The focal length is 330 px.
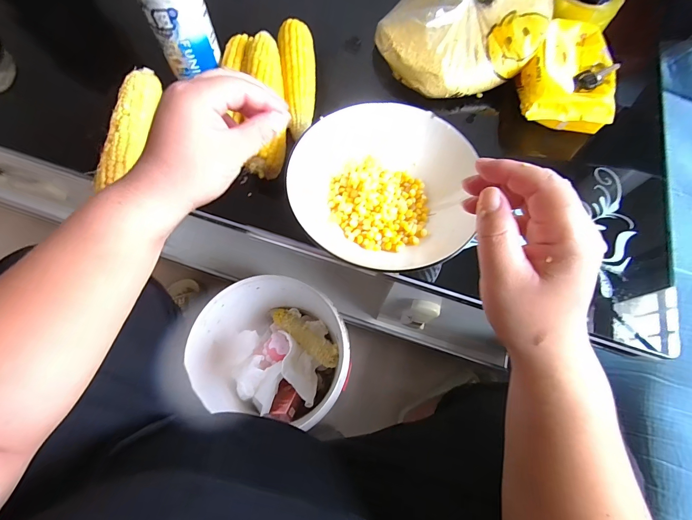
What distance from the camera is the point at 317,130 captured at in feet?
1.133

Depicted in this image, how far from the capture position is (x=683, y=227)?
464mm

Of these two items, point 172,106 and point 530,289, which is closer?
point 530,289

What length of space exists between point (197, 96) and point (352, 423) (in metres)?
0.761

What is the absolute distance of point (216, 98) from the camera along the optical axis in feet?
0.703

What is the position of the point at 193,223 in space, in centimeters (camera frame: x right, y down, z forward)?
(-34.9, -8.3, 75.0)

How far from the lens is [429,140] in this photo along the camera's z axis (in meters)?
0.361

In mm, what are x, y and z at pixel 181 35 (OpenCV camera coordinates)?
(-189, -257, 376)

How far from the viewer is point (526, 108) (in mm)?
416

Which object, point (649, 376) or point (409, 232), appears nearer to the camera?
point (409, 232)

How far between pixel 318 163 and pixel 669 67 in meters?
0.654

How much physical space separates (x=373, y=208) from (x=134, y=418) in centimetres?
33.7

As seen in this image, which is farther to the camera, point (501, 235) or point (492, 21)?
point (492, 21)

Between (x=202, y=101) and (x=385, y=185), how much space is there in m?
0.204

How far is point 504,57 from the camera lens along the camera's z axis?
43.3cm

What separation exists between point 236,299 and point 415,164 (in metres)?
0.412

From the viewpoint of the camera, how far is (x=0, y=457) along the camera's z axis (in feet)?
0.690

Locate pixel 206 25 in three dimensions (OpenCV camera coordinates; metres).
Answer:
(-0.166, -0.280, 0.393)

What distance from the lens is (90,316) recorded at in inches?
8.71

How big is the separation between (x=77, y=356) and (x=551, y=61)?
1.954ft

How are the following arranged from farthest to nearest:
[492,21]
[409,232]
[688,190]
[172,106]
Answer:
[688,190] > [492,21] > [409,232] > [172,106]

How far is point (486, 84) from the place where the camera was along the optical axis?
0.449m

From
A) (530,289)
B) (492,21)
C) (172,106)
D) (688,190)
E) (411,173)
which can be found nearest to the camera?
(530,289)
